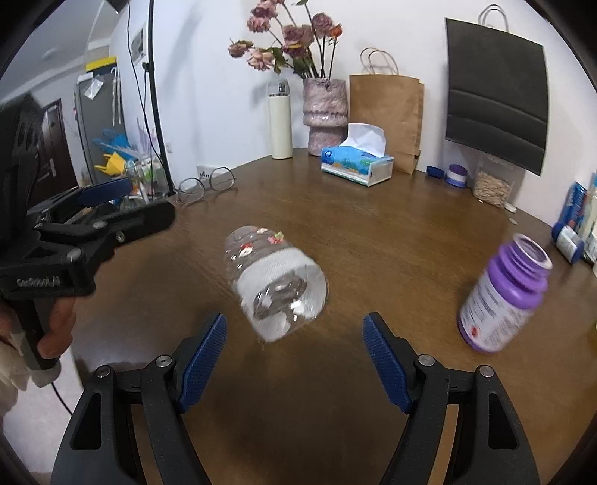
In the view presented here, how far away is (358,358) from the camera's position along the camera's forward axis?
163 mm

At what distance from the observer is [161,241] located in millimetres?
309

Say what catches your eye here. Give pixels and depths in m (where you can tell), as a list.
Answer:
- purple pill bottle [499,298]
- white flask [279,119]: 0.553 m
- tissue box [356,163]: 0.425 m
- clear plastic cup [274,282]
- brown table [373,239]: 0.289 m

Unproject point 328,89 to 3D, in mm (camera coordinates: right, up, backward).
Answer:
(87, 432, -491)

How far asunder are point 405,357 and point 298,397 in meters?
0.10

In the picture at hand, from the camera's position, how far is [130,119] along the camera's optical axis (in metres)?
1.58

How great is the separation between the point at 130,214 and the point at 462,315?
269mm

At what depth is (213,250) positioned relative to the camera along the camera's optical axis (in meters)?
0.28

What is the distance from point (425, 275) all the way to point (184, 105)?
1.43 metres

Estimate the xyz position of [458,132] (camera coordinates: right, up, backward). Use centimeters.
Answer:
(35.8, 26.5, -35.7)

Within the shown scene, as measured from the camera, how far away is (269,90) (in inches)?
20.02

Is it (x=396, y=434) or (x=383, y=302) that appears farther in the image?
(x=383, y=302)

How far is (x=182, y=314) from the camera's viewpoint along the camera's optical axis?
203 millimetres

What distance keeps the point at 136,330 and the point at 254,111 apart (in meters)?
0.90

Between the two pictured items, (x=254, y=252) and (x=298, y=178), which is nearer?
(x=254, y=252)

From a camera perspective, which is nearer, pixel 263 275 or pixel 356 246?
pixel 263 275

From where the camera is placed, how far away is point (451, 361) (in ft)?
0.48

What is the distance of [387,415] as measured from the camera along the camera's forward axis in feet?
0.40
